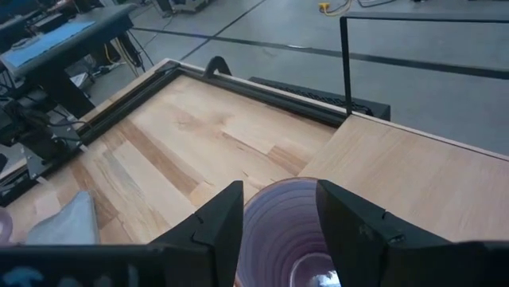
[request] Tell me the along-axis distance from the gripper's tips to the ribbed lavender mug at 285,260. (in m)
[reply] roughly 0.072 m
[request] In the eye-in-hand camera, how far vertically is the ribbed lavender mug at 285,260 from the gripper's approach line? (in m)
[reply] 0.110 m down
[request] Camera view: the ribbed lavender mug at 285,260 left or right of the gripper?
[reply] right
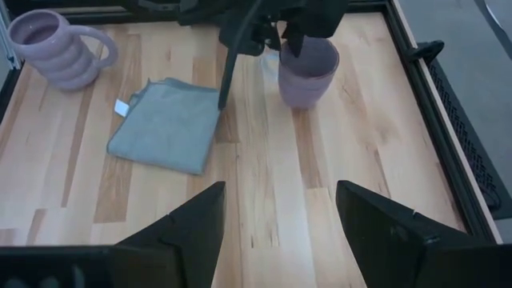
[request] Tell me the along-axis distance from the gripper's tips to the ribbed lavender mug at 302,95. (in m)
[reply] roughly 0.298 m
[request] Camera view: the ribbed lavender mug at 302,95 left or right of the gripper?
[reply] right
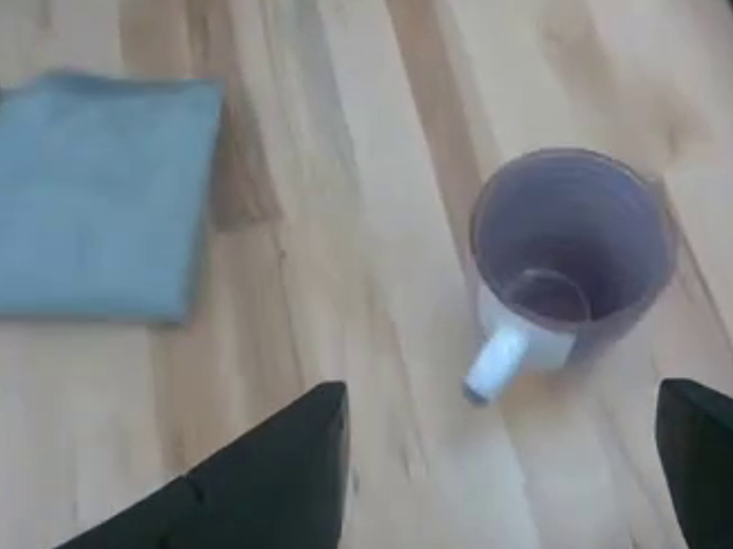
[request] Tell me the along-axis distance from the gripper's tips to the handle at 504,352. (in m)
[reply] roughly 0.179 m
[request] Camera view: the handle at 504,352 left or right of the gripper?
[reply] right
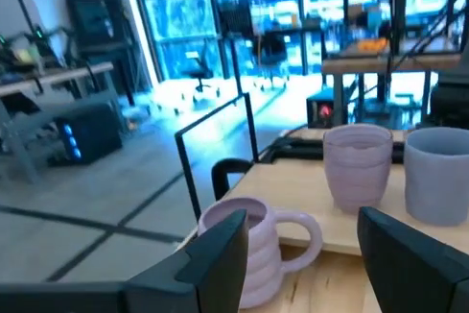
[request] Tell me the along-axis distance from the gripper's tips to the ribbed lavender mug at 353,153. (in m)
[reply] roughly 0.247 m
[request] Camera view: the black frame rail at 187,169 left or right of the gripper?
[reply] left
